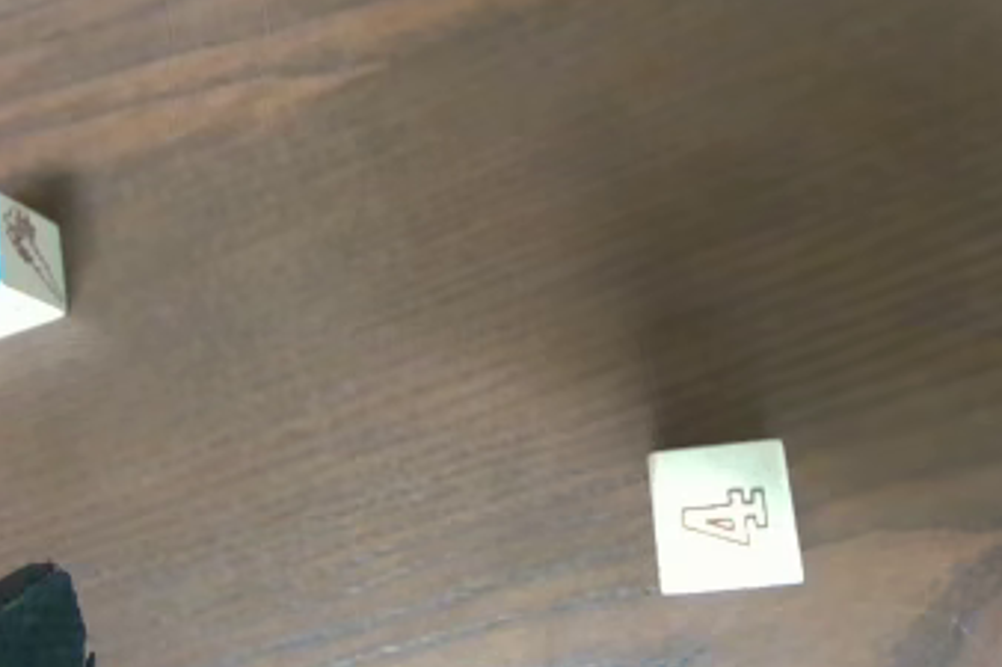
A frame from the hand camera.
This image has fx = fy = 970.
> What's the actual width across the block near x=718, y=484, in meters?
0.029 meters
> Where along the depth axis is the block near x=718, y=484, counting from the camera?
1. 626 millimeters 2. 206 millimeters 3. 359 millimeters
2.
